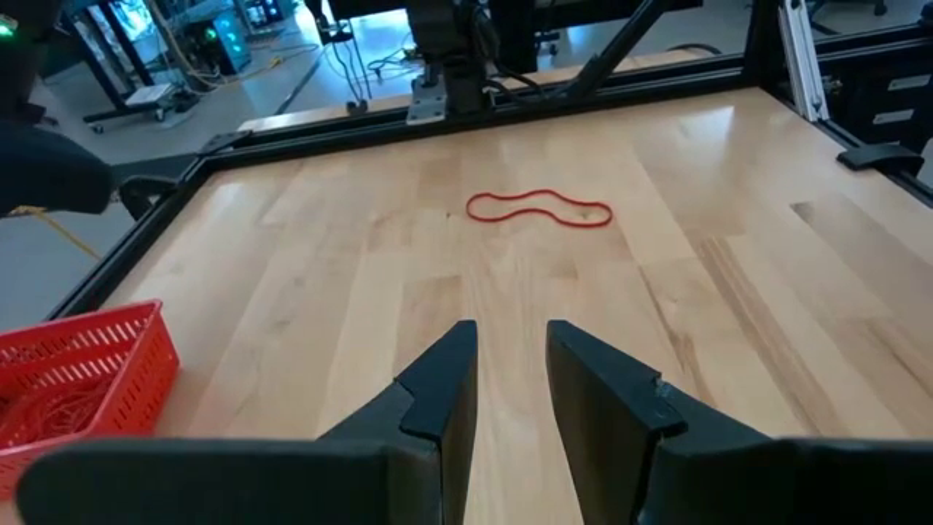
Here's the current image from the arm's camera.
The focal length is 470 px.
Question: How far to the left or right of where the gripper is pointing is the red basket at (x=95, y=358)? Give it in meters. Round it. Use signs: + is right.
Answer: -0.29

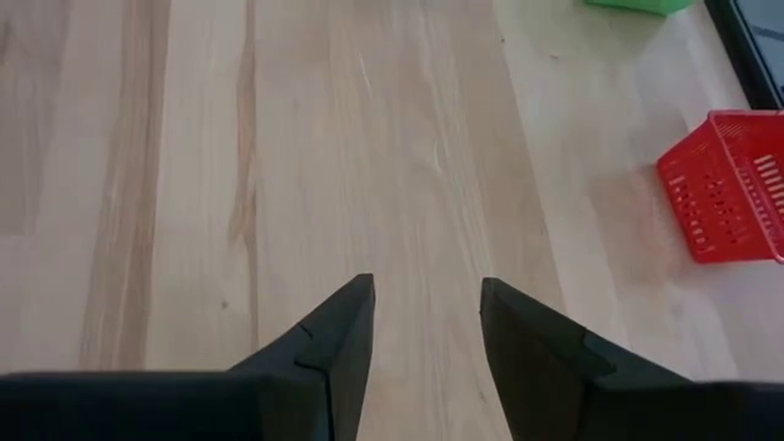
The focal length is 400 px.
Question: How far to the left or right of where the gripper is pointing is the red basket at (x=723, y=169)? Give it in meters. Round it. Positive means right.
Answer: +0.22

